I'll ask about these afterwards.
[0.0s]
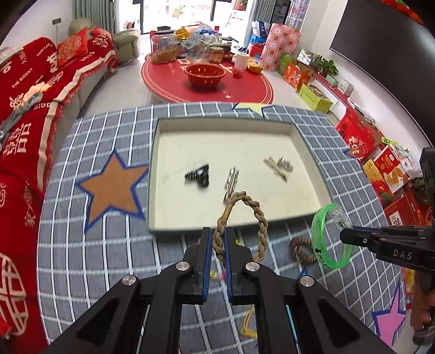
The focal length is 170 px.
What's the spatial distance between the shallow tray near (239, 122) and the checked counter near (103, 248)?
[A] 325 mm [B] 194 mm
A

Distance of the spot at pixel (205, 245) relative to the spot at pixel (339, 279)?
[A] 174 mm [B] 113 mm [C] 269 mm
C

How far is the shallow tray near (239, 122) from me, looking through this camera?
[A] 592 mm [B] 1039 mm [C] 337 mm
C

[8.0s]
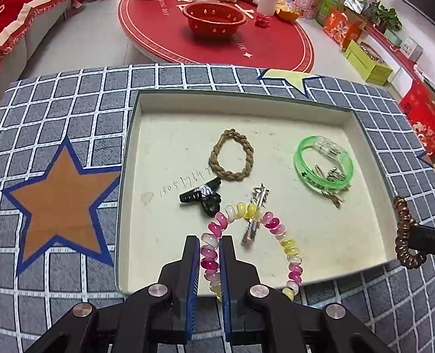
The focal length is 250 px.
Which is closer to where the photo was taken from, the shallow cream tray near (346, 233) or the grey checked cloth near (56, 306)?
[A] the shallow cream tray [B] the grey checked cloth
B

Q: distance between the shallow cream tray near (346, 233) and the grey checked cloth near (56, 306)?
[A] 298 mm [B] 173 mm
A

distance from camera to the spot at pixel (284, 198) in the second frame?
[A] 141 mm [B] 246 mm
B

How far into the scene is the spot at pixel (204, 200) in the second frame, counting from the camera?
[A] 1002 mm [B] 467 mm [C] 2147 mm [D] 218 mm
D

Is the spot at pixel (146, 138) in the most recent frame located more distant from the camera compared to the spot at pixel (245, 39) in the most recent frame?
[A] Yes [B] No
B

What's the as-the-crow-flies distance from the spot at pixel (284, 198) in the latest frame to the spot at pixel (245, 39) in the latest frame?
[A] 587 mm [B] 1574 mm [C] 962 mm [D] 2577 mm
A

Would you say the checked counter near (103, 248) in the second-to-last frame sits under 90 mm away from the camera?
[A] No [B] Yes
A

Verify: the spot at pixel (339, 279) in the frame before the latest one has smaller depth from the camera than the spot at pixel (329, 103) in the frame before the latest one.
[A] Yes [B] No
A

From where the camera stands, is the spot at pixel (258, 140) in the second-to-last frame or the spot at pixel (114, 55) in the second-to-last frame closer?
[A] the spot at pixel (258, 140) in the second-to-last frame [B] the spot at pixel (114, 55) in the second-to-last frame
A

